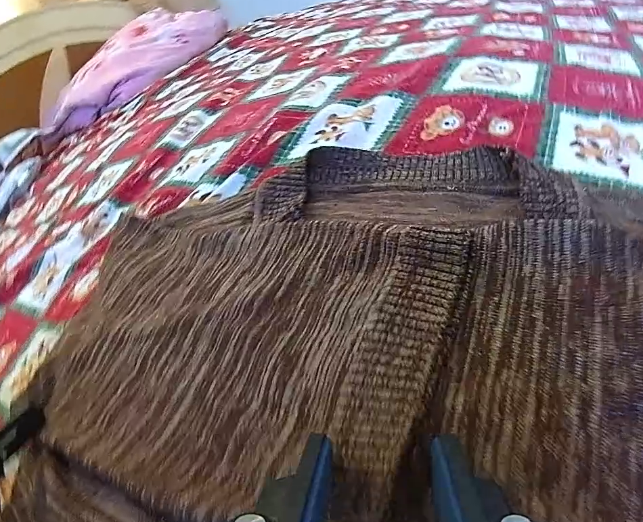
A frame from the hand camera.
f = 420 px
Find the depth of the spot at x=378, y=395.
The depth is 131 mm.
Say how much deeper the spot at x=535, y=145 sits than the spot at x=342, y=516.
It's 135 mm deeper.
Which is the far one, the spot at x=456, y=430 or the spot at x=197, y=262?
The spot at x=197, y=262 is the more distant one.
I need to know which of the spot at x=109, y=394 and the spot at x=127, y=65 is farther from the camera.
The spot at x=127, y=65, by depth.
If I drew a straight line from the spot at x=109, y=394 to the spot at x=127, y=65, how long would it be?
That's roughly 1185 mm.
